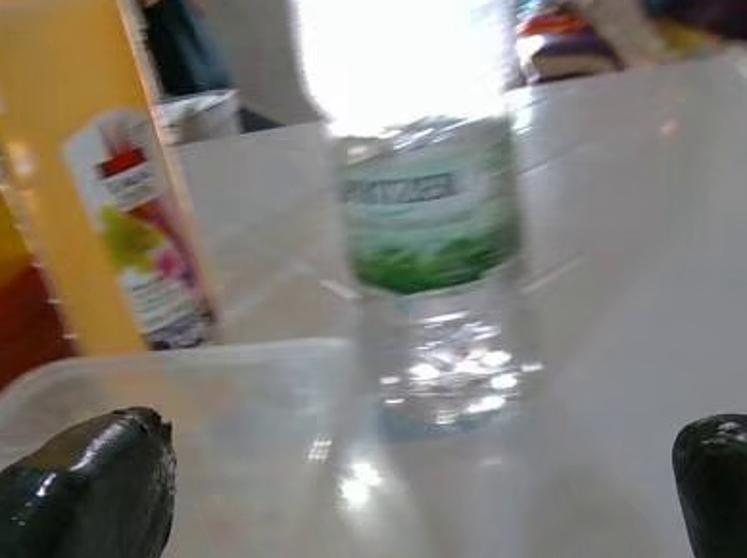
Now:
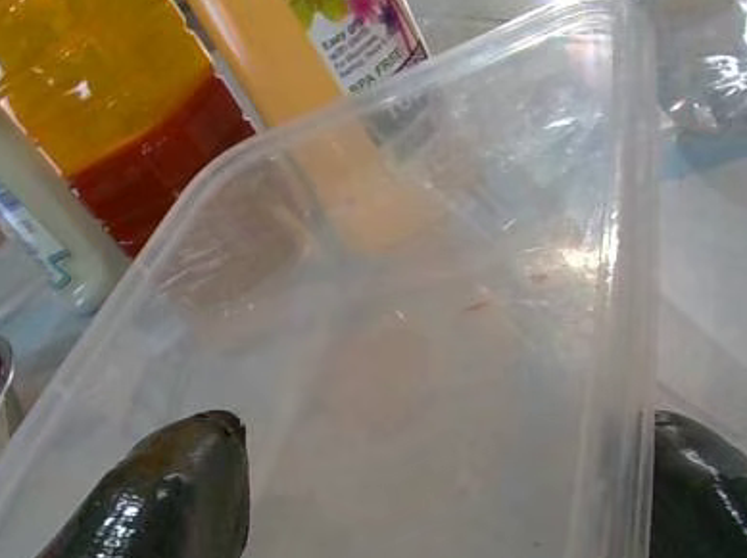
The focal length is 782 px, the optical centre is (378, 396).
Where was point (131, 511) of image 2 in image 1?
on the gripper
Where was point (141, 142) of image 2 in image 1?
out of view
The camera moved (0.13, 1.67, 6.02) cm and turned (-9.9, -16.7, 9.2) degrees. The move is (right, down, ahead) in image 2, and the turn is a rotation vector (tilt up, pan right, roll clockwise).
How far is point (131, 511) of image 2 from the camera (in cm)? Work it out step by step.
Same point in image 1: it moves with the camera, so can't triangulate
Depth ~ 7.1 cm
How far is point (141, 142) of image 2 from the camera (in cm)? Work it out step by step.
Same point in image 1: out of view, so can't triangulate
Depth ~ 23.6 cm
